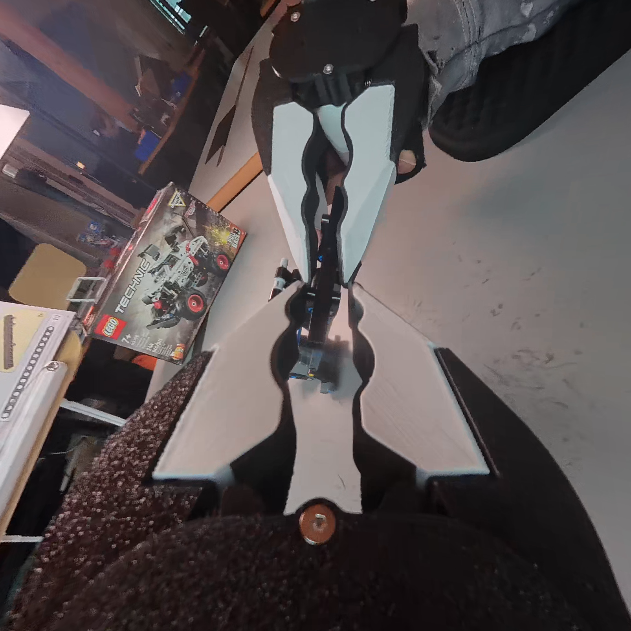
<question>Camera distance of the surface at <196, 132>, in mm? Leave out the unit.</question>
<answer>3179</answer>
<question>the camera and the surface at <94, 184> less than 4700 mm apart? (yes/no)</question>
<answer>Yes</answer>
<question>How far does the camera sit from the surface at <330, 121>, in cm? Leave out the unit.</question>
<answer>19.0</answer>
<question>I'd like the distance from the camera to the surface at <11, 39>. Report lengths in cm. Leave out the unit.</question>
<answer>301.3</answer>
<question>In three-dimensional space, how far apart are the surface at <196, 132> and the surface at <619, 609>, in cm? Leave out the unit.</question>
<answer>381.0</answer>
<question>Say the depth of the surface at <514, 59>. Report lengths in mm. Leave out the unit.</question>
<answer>277</answer>
